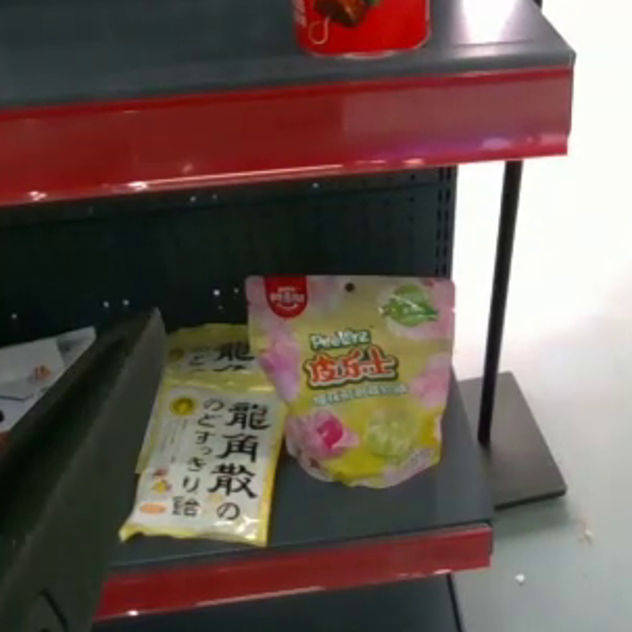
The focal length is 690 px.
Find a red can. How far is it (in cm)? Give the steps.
Location: (363, 19)
Edge pixels: (295, 18), (428, 18)
Size in pixels = 428 − 295 = 133 px
Actual size ≈ 6.1 cm
Depth = focal length × actual size / size in pixels = 690 × 6.1 / 133 = 31.6 cm
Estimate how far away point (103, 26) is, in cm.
35.8
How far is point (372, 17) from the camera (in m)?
0.301
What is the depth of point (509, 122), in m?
0.316
